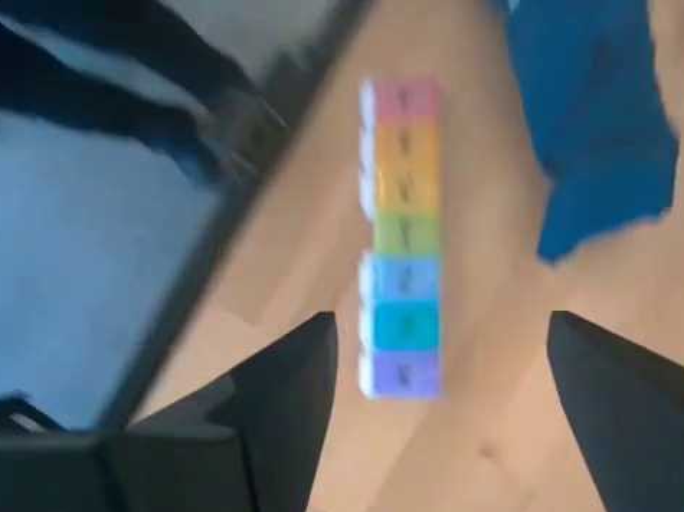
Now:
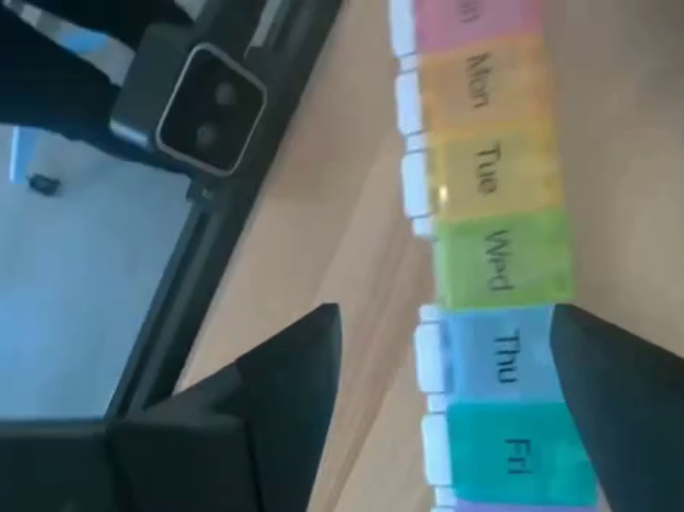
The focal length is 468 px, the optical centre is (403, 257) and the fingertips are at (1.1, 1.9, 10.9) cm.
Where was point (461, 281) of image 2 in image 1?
[386, 241]
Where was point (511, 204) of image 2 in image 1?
[415, 208]
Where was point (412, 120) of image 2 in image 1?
[369, 157]
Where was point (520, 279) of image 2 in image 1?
[415, 245]
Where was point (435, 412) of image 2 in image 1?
[368, 308]
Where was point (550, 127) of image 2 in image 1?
[438, 172]
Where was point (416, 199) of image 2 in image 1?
[367, 198]
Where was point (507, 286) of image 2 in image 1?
[408, 247]
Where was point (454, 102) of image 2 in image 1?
[392, 153]
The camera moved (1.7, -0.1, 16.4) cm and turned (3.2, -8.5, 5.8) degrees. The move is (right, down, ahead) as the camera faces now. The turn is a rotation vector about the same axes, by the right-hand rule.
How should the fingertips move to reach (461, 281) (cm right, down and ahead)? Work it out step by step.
In image 1: (386, 241)
Lens distortion: small, but the shift is too small to rely on once the turn is undone
Depth: about 16.0 cm
Right of the camera = (x - centre x) * depth / focal length = (461 - 403) * 16.0 / 468 = 2.0 cm
Down from the camera = (y - centre y) * depth / focal length = (281 - 257) * 16.0 / 468 = 0.8 cm
Offset = (right, down, depth) - fingertips = (2.0, 0.8, 16.0) - (1.1, 1.9, 10.9) = (0.9, -1.1, 5.1) cm
Between the fingers? no
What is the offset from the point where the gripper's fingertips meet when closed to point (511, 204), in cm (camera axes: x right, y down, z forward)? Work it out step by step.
In image 1: (415, 208)
Lens distortion: small
Corrected for the turn = (415, 208) rotated by (-3.2, 8.5, -5.8) degrees = (481, 229)
Disparity in x = 481 - 511 = -30 px
Pixels from centre = 481 - 403 = 78 px
Depth = (focal length * move right - pixels from centre * move ahead) / disparity = (468 * 1.7 - 78 * 16.4) / (-30) = (795.6 - 1279.2) / (-30) = -483.6 / (-30) = 16.1 cm
Right of the camera = (x - centre x) * depth / focal length = (511 - 403) * 16.1 / 468 = 3.7 cm
Down from the camera = (y - centre y) * depth / focal length = (204 - 257) * 16.1 / 468 = -1.8 cm
Offset = (right, down, depth) - fingertips = (3.7, -1.8, 16.1) - (1.1, 1.9, 10.9) = (2.6, -3.7, 5.2) cm
Between the fingers? no
